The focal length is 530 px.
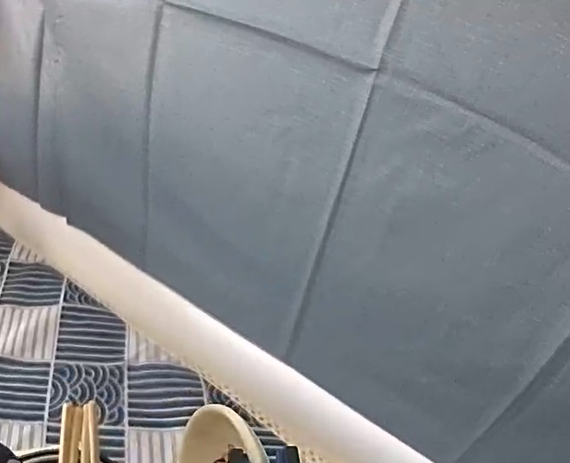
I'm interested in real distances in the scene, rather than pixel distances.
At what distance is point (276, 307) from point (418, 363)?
0.478ft

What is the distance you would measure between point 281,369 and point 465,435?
0.198 meters

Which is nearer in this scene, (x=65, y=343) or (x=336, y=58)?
(x=336, y=58)

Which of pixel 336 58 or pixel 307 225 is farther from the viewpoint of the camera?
pixel 307 225

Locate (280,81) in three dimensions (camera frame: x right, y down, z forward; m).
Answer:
(-0.003, -0.119, 0.408)

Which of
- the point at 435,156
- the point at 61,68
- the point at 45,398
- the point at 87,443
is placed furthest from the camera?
the point at 61,68

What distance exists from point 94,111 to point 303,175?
0.258 m

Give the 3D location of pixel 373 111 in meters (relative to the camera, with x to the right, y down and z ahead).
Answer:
(0.064, -0.089, 0.376)

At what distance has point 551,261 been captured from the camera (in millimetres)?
338

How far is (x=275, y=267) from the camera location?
0.481 meters

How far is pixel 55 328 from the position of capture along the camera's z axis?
1.647 feet

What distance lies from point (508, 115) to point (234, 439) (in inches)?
11.38

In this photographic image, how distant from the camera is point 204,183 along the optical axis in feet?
1.607

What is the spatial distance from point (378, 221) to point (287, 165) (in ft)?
0.289

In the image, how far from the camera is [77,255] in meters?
0.625

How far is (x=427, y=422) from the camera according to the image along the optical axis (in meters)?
0.448

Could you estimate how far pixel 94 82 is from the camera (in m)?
0.522

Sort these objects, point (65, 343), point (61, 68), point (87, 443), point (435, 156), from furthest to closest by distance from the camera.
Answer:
point (61, 68), point (65, 343), point (435, 156), point (87, 443)

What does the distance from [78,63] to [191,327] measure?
1.043ft

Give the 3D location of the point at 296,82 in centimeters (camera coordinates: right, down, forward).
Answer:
(1.0, -11.7, 40.2)

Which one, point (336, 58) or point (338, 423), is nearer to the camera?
point (336, 58)

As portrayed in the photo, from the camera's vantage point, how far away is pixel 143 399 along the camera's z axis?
46.1 cm

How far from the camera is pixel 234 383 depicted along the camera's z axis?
0.509 meters
